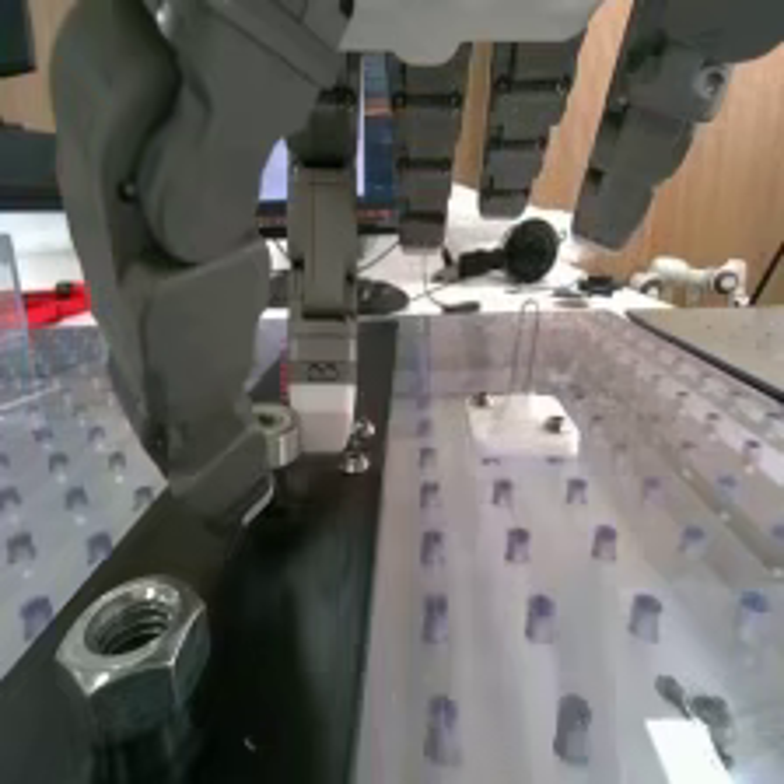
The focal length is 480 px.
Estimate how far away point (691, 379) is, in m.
0.24
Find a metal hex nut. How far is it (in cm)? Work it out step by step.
Position in the image: (138, 656)
Edges: (107, 597), (173, 708)
Apparent span = √((173 - 107)² + (708 - 597)²) = 129 px
Real span ≈ 1.9 cm
Depth = focal length · real span / apparent span = 480 · 1.9 / 129 = 7.1 cm
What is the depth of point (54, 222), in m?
1.18
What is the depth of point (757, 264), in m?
2.53
